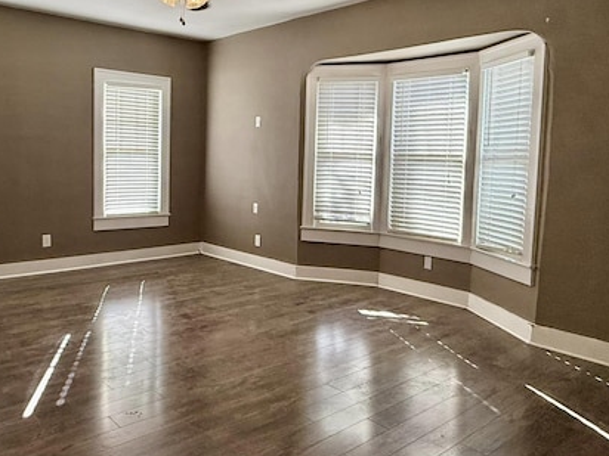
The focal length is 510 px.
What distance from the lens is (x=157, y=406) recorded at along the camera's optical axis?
9.01 feet

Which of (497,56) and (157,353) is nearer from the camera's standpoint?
(157,353)

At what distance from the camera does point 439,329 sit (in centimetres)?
422

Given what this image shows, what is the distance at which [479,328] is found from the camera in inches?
169

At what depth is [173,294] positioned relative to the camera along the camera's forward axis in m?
4.87

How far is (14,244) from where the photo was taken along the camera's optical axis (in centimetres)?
518

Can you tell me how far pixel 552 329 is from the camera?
3865mm

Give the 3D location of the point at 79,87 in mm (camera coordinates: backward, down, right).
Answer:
(-5435, -1584, -2547)

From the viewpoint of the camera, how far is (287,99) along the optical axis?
555 centimetres

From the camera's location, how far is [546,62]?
3.79 m

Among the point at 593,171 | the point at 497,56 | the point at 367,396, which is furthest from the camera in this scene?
the point at 497,56

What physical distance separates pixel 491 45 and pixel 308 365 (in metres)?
3.09

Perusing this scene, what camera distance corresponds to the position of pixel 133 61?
19.2ft

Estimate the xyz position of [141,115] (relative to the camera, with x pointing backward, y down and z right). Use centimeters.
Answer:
(-603, -139, -202)

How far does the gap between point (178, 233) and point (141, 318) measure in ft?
8.45

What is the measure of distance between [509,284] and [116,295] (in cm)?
344

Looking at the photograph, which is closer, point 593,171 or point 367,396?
point 367,396

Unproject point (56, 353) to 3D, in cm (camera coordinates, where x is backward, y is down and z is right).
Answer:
(-333, 83, -165)

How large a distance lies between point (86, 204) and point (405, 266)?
3.62 meters

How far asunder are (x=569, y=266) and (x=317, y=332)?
185 cm

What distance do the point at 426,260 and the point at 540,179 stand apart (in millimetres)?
1519

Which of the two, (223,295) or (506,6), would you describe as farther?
(223,295)

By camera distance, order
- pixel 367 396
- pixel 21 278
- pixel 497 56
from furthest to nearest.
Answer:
1. pixel 21 278
2. pixel 497 56
3. pixel 367 396
